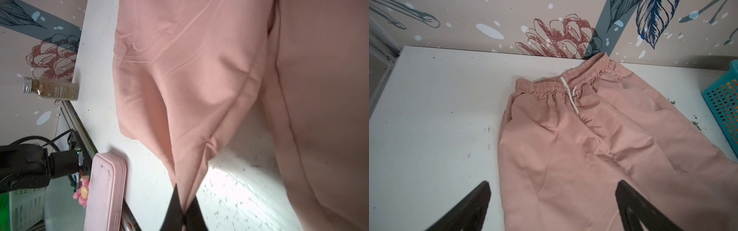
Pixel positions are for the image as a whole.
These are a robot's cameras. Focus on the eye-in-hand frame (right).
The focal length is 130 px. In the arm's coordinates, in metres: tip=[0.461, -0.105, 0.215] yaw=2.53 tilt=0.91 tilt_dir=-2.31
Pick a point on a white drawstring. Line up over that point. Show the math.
White drawstring: at (570, 96)
Spot straight below the gripper: (536, 181)
Error right in the image: about 0.080 m
Error up in the image: about 0.188 m
Image right, in the arm's axes = (cos(yaw), sin(yaw)) = (cos(2.53), sin(2.53)) = (-0.819, 0.574)
Image up, in the arm's axes = (-sin(yaw), cos(yaw)) = (-0.574, -0.819)
Move = error right * image right + error up * image up = 0.080 * (-0.819, 0.574) + 0.188 * (-0.574, -0.819) = (-0.173, -0.108) m
New position = tip + move = (0.461, -0.105) + (-0.173, -0.108) = (0.288, -0.213) m
Length of the move = sqrt((-0.173)^2 + (-0.108)^2) = 0.204 m
Lined up before moving (within 0.02 m)? 0.204 >= 0.02, so no
